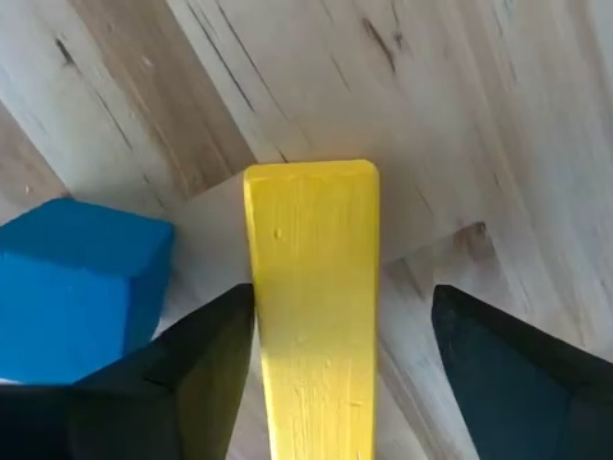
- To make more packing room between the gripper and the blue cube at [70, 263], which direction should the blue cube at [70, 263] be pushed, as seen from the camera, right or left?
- left
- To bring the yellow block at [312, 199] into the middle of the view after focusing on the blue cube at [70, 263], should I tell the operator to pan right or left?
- right
